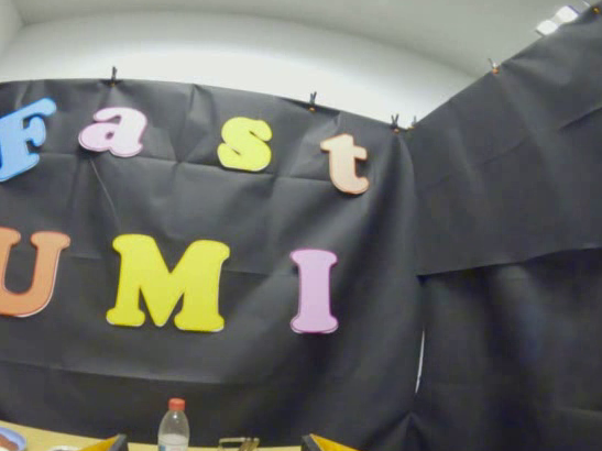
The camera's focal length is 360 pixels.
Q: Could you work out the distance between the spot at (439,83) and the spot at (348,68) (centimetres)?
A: ~65.4 cm.
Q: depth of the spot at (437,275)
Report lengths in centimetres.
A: ~120.0 cm.
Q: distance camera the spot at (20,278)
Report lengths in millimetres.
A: ~805 mm.
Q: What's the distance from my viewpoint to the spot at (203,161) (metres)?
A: ~1.189 m.
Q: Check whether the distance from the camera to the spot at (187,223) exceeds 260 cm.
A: Nope.
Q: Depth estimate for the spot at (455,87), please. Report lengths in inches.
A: ~76.3 in.
